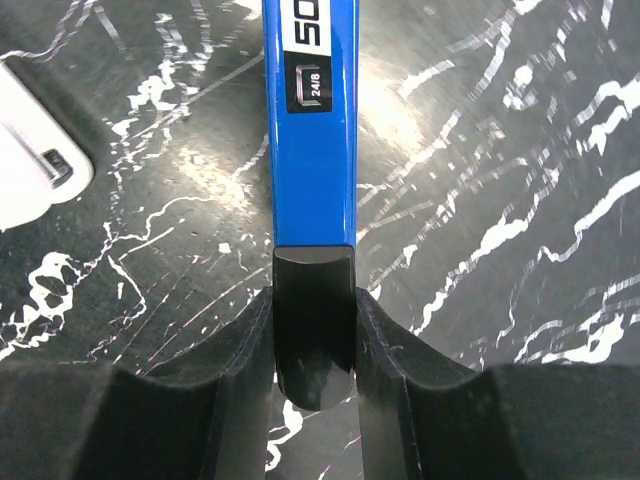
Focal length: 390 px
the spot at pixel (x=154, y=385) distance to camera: 34 millimeters
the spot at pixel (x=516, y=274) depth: 237 millimeters
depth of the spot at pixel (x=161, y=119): 182 millimeters
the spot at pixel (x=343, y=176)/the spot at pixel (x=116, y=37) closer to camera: The spot at pixel (x=343, y=176)
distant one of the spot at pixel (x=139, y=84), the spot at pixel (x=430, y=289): The spot at pixel (x=430, y=289)
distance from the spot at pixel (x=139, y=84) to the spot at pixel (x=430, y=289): 188 millimeters
